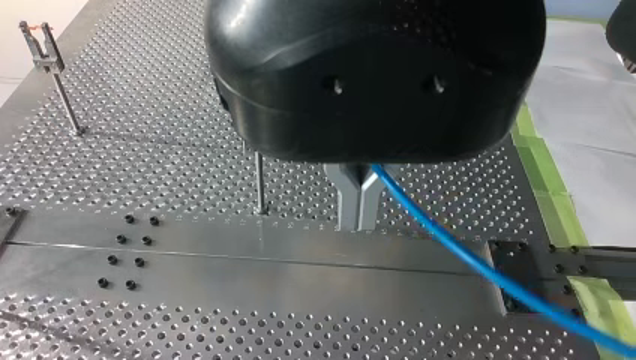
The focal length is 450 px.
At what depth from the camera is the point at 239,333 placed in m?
0.479

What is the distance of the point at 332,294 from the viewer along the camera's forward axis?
51.7 cm

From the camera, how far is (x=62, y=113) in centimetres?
69.0

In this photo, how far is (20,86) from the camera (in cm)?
72.5

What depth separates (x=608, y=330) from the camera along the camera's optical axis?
0.507 meters

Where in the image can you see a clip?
(48, 71)

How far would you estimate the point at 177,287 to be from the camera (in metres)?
0.510

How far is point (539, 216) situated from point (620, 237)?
10.8cm

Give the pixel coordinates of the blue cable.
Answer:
(480,263)

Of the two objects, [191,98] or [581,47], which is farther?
[581,47]

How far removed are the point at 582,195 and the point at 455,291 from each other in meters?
0.272

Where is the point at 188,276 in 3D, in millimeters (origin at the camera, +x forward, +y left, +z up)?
(520, 154, -94)

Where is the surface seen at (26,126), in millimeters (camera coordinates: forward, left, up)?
(664, 431, 98)

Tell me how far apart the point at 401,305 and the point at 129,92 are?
540 millimetres

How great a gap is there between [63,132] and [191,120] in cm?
17.9

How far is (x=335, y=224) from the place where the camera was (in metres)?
0.584

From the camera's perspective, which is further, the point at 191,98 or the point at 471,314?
the point at 191,98

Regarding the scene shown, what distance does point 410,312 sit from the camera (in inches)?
19.99

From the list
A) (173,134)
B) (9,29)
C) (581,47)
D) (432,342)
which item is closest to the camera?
(432,342)
